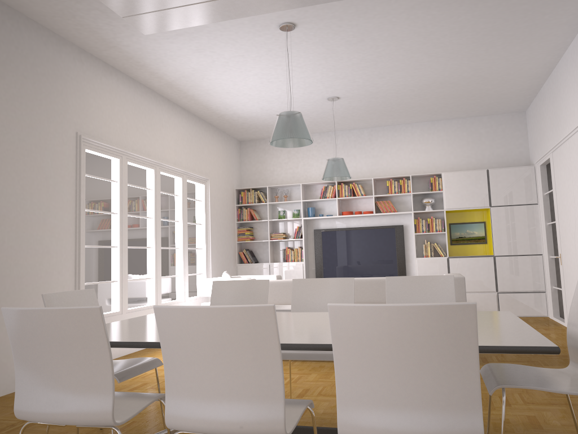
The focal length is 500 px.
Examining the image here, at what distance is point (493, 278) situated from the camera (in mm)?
8337

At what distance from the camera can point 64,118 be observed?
17.2 feet

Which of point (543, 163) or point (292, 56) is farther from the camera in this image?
point (543, 163)

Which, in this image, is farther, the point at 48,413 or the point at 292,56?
the point at 292,56

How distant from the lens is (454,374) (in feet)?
5.27

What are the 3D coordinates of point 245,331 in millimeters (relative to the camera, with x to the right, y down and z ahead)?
(-154, 439, 1760)

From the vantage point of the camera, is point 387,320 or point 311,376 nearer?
point 387,320

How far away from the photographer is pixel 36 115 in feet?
16.0

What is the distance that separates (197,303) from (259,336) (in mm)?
6418

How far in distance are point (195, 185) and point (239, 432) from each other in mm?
6701

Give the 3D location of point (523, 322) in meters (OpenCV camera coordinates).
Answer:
(1.17, 0.58, 2.49)

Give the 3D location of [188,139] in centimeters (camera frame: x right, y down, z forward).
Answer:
(-161, -107, 798)

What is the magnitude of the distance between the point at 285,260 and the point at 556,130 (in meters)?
4.96

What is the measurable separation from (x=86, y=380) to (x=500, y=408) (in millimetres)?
2794

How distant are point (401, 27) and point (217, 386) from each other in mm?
4627

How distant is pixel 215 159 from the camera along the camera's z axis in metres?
8.95

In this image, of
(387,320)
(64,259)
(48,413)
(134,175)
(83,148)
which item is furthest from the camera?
(134,175)

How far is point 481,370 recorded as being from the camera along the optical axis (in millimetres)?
2661

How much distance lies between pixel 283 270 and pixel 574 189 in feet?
16.5

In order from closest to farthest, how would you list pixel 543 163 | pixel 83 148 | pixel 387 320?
pixel 387 320, pixel 83 148, pixel 543 163

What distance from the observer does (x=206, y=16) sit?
15.1ft

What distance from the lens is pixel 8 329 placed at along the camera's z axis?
2.06 metres

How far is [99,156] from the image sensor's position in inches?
230
